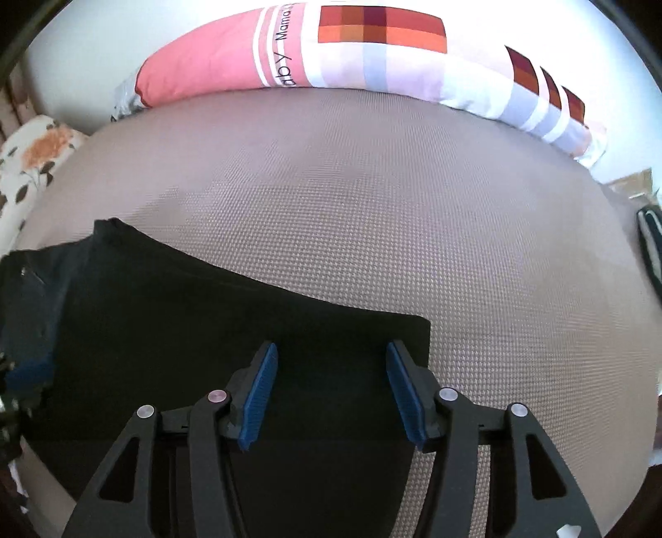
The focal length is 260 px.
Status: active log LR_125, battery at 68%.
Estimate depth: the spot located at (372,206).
18.9 centimetres
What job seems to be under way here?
Handling a piece of black fabric
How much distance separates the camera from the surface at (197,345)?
13.4 centimetres
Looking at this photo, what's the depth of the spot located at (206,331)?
13.8 centimetres
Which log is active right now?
LR_125
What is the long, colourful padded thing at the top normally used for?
It looks like a cushion, which is normally used for resting or leaning against comfortably.
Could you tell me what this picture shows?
Two black gripper fingers with blue pads are at a dark piece of cloth lying on a taupe textured surface, with a colourful striped cushion behind it and a floral one off to the left.
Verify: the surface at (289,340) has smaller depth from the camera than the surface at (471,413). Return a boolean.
false
